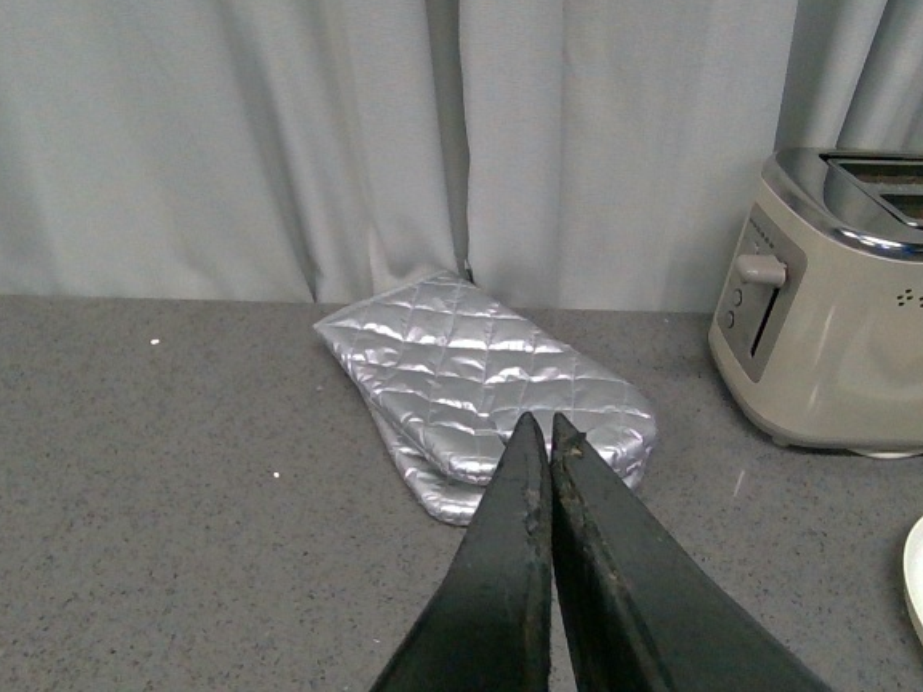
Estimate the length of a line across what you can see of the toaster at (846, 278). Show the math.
Real span ≈ 22.2 cm
Edges: (846, 152), (846, 447)
Span in the image = 447 - 152 = 295 px
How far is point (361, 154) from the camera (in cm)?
55.2
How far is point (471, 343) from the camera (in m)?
0.53
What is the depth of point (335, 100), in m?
0.54
